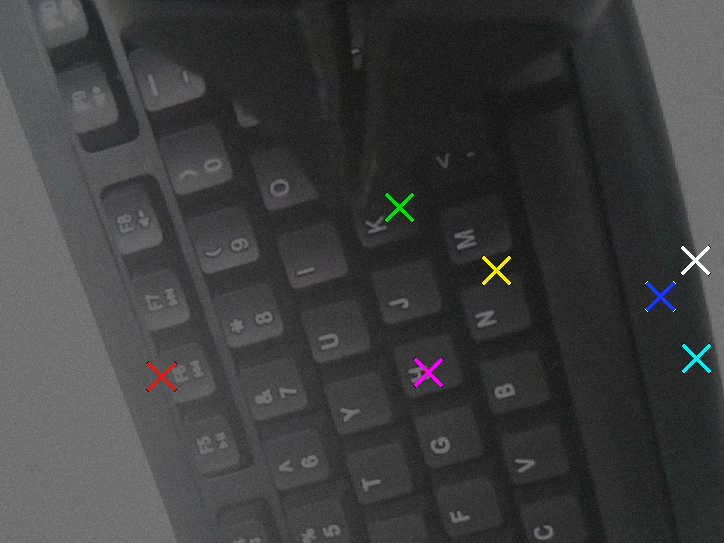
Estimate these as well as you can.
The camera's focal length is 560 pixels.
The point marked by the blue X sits fourteen centimetres from the camera.
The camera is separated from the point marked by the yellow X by thirteen centimetres.
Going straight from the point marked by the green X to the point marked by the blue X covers seven centimetres.
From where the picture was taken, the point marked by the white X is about fourteen centimetres away.
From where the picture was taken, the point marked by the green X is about thirteen centimetres away.
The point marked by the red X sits fourteen centimetres from the camera.
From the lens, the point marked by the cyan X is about fourteen centimetres away.
